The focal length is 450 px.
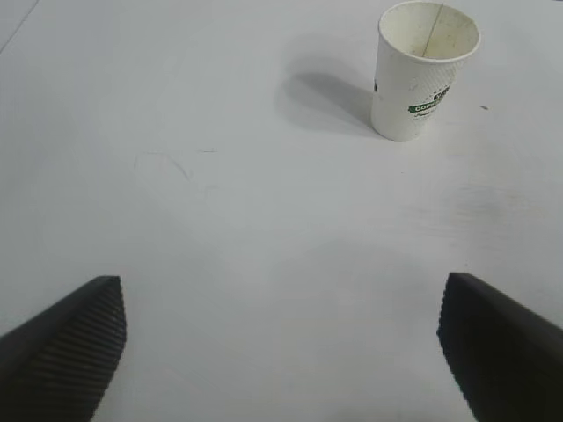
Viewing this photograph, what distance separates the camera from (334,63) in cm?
53.1

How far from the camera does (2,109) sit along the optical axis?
0.468 meters

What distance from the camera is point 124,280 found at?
37.3cm

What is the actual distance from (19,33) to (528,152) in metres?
0.579

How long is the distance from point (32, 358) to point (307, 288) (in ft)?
0.991

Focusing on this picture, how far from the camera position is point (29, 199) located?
1.352 feet

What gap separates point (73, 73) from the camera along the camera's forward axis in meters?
0.501

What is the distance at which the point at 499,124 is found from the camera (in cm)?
48.9

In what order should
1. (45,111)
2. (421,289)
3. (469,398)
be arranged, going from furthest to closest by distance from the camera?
(45,111) > (421,289) > (469,398)

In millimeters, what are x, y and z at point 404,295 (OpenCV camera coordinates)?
(96, 79, 372)

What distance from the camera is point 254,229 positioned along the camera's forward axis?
403 mm

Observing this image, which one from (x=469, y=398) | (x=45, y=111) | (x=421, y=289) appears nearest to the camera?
(x=469, y=398)

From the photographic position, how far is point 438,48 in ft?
1.425

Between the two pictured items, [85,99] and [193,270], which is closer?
[193,270]

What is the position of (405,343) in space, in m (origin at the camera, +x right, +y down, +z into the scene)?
(0.091, 0.111, 0.351)

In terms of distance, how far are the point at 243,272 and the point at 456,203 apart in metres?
0.209

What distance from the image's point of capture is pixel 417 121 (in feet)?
1.446

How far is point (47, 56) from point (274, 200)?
1.039 feet

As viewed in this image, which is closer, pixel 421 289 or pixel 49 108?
pixel 421 289

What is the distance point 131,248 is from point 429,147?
305 mm

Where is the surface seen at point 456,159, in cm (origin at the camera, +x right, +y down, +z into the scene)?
(17.0, -4.0, 45.8)

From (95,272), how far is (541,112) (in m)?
0.479

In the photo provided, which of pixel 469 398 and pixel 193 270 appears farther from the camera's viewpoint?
pixel 193 270
